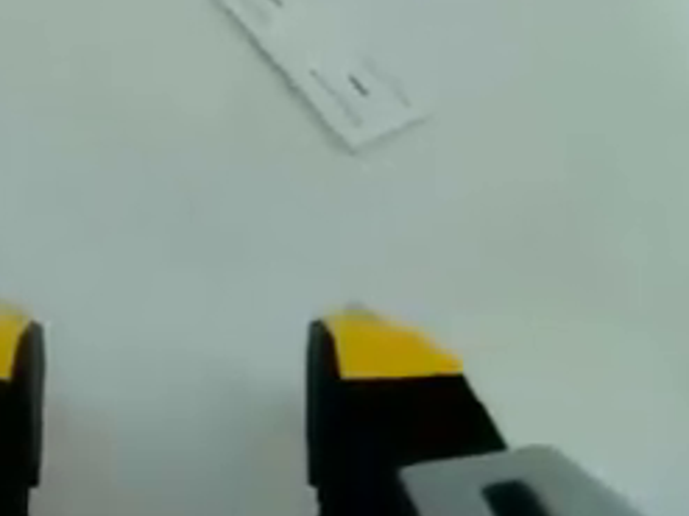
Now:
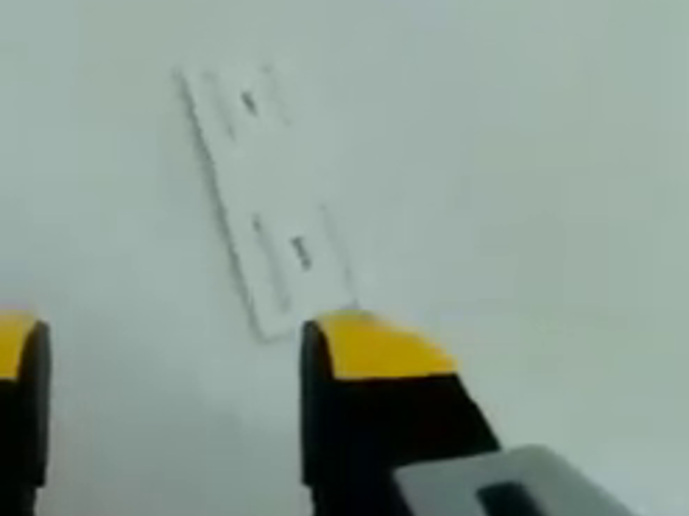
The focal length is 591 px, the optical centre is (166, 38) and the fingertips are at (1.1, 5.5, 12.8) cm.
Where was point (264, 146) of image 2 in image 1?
[297, 23]
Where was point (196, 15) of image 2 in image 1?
out of view
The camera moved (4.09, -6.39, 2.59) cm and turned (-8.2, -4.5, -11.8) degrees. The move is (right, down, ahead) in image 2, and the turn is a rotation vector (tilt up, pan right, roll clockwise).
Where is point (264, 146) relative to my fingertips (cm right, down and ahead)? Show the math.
Match in image 1: (297, 23)
Lens distortion: small
Without the rotation = (297, 23) rotated by (8.2, 4.5, 11.8) degrees = (357, -30)
Parallax in y = -30 - 146 = -176 px
Pixels from centre = -30 - 38 = -68 px
Depth = (focal length · move down - pixels from centre · move ahead) / parallax = (591 · (-6.39) - (-68) · 2.59) / (-176) = (-3776.49 - (-176.12)) / (-176) = -3600.37 / (-176) = 20.5 cm
Right of the camera = (x - centre x) · depth / focal length = (264 - 166) · 20.5 / 591 = 3.4 cm
Down from the camera = (y - centre y) · depth / focal length = (146 - 38) · 20.5 / 591 = 3.7 cm
From the fingertips = (right, down, depth) - fingertips = (3.4, 3.7, 20.5) - (1.1, 5.5, 12.8) = (2.3, -1.8, 7.7) cm
If I closed now, would that point be between the fingertips? no
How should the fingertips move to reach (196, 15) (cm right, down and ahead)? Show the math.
Match in image 1: out of view, so can't triangulate
Estimated depth ≈ 24.7 cm
Right of the camera = (x - centre x) · depth / focal length = (196 - 166) · 24.7 / 591 = 1.3 cm
Down from the camera = (y - centre y) · depth / focal length = (15 - 38) · 24.7 / 591 = -1.0 cm
From the fingertips = (right, down, depth) - fingertips = (1.3, -1.0, 24.7) - (1.1, 5.5, 12.8) = (0.2, -6.5, 11.9) cm
If I closed now, would that point be between the fingertips? no
